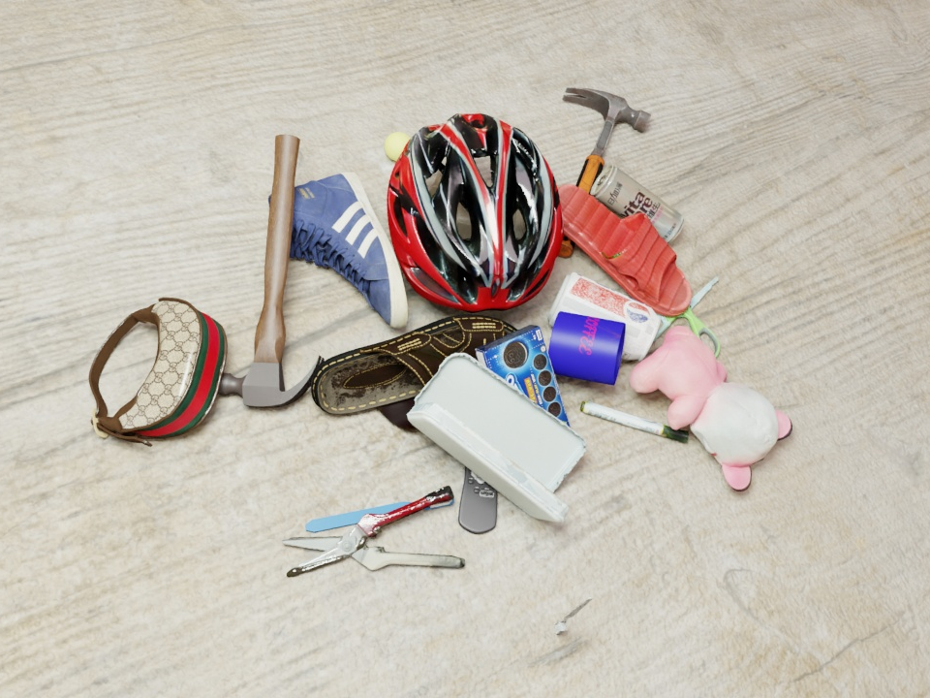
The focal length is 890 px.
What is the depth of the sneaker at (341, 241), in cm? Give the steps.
Edges: (320, 179), (396, 328)
Actual span parallel to the image plane ≈ 20.7 cm
Span in pixels = sqrt((396 - 320)^2 + (328 - 179)^2) = 167 px
Depth = focal length * actual span / span in pixels = 890 * 20.7 / 167 = 110.3 cm
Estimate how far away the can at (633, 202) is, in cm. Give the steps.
Edges: (596, 176), (679, 234)
Actual span parallel to the image plane ≈ 14.5 cm
Span in pixels = sqrt((679 - 596)^2 + (234 - 176)^2) = 101 px
Depth = focal length * actual span / span in pixels = 890 * 14.5 / 101 = 127.8 cm
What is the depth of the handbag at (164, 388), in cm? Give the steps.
Edges: (160, 298), (160, 438)
Actual span parallel to the image plane ≈ 15.4 cm
Span in pixels = 438 - 298 = 140 px
Depth = focal length * actual span / span in pixels = 890 * 15.4 / 140 = 97.9 cm
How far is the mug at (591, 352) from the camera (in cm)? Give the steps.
Edges: (549, 341), (622, 355)
Actual span parallel to the image plane ≈ 9.3 cm
Span in pixels = sqrt((622 - 549)^2 + (355 - 341)^2) = 74 px
Depth = focal length * actual span / span in pixels = 890 * 9.3 / 74 = 111.9 cm
